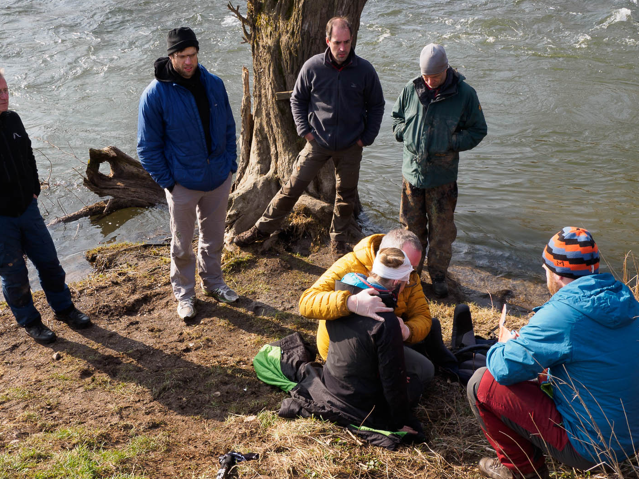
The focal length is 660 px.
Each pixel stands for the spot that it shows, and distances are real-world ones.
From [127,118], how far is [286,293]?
626 centimetres

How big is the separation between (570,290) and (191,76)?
3.38 meters

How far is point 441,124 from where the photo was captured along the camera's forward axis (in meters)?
5.65

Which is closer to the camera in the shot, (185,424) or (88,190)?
(185,424)

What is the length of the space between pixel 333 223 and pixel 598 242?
3.16m

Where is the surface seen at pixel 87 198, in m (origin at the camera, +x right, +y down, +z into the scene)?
(-3.27, -0.56, 9.19)

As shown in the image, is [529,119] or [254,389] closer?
[254,389]

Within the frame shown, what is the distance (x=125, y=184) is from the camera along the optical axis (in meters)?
8.79

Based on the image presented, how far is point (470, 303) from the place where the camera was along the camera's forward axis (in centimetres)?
636

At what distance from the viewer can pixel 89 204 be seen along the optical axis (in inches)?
354

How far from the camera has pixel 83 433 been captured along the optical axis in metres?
4.23

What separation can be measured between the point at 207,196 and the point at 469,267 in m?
3.14

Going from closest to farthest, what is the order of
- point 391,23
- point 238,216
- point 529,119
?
point 238,216 < point 529,119 < point 391,23

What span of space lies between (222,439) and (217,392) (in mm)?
595

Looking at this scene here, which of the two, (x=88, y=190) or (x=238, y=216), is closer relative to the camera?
(x=238, y=216)

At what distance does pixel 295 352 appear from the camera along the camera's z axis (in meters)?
4.80

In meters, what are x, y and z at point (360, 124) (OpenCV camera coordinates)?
(0.36, -1.04, 6.11)

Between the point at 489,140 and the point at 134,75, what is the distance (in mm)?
6653

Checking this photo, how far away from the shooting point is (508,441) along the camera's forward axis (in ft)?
11.9

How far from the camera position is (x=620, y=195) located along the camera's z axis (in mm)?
8770

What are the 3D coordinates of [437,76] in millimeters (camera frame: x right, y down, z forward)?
(958, -1316, 5518)

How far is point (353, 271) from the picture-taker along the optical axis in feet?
14.3

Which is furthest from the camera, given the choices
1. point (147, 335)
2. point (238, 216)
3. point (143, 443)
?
point (238, 216)
